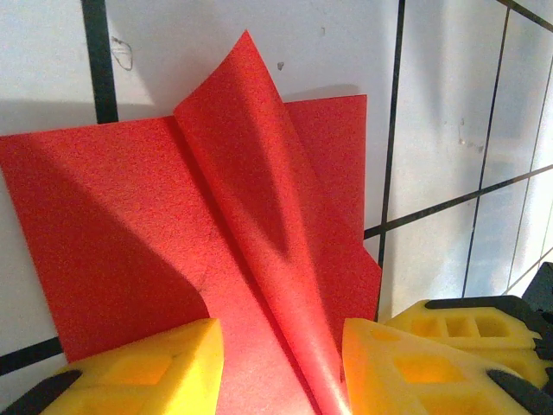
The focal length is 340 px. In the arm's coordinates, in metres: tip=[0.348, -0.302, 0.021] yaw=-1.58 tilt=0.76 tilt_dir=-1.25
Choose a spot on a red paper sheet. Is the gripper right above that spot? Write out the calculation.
Red paper sheet: at (136, 254)
Spot straight below the gripper: (257, 319)
Offset right in the picture ≈ -0.032 m
Offset up in the picture ≈ 0.028 m
Picture right, in the arm's axes = (cos(yaw), sin(yaw)) = (cos(-1.58), sin(-1.58)) = (-0.009, -1.000)
Picture up, in the arm's axes = (-sin(yaw), cos(yaw)) = (1.000, -0.009)
Move = offset right × picture right + offset up × picture up = -0.032 × (-0.009, -1.000) + 0.028 × (1.000, -0.009) = (0.028, 0.032) m
New position = tip + move = (0.348, -0.302) + (0.028, 0.032) = (0.376, -0.270) m
Distance to move = √(0.028² + 0.032²) = 0.043 m
Lined up (within 0.02 m)? 0.043 ≥ 0.02, so no
